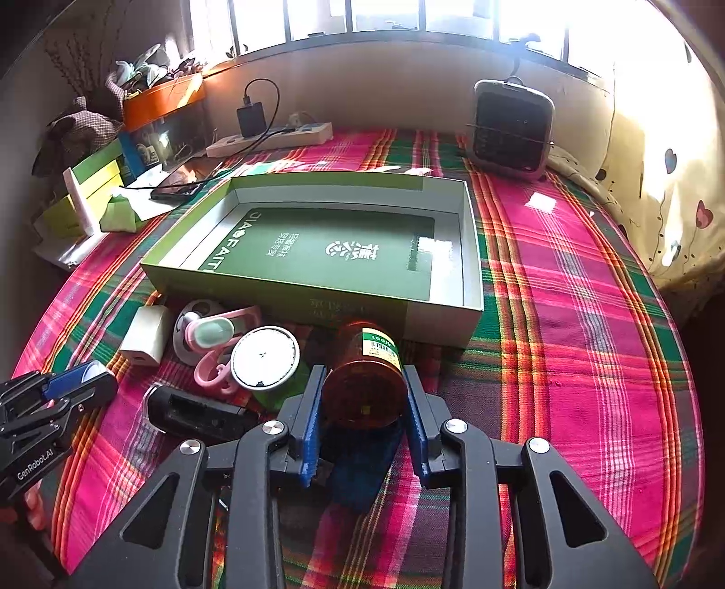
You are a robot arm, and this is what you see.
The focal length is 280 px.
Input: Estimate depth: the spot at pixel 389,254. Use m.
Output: Roughly 0.208 m
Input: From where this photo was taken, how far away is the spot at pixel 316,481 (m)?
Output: Roughly 0.104 m
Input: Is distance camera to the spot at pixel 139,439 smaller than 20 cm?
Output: Yes
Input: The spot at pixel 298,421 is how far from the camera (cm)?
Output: Roughly 8.0 cm
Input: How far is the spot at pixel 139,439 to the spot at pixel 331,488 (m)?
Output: Roughly 0.126 m
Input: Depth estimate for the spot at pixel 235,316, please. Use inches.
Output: Roughly 5.6 in
